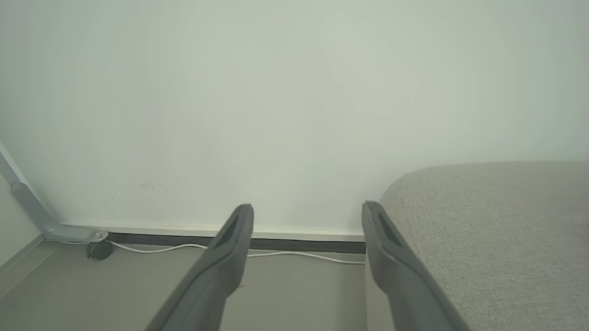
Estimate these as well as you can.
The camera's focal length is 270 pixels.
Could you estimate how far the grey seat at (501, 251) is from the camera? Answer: Relative to the camera, the grey seat at (501, 251) sits at a depth of 23 centimetres.
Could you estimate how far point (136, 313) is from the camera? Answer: Relative to the camera, point (136, 313) sits at a depth of 63 centimetres.
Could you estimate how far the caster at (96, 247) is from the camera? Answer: Relative to the camera, the caster at (96, 247) sits at a depth of 79 centimetres.
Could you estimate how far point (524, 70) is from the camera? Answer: Relative to the camera, point (524, 70) sits at a depth of 46 centimetres.
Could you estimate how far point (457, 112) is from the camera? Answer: Relative to the camera, point (457, 112) sits at a depth of 51 centimetres.
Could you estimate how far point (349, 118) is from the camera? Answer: Relative to the camera, point (349, 118) sits at a depth of 55 centimetres.
